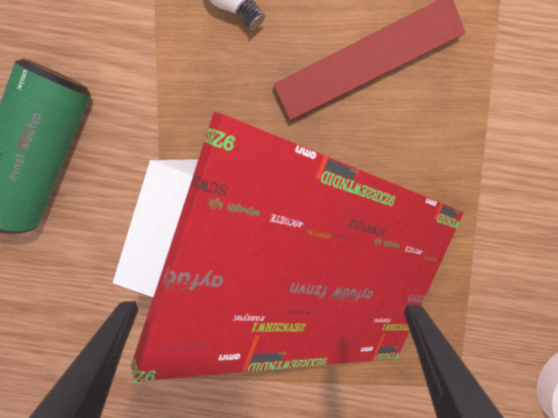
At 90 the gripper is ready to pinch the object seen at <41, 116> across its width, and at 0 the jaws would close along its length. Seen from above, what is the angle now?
64°
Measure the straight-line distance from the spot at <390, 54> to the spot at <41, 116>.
0.274 metres
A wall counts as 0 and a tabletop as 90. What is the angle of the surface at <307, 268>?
55°
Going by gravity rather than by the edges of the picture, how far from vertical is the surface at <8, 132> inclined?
90°
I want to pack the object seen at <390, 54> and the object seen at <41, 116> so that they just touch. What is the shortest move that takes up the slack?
0.151 metres
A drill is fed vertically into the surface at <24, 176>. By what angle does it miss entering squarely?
43°
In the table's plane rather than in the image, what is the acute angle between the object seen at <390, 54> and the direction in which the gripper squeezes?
27°
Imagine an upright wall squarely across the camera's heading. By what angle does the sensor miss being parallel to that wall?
81°
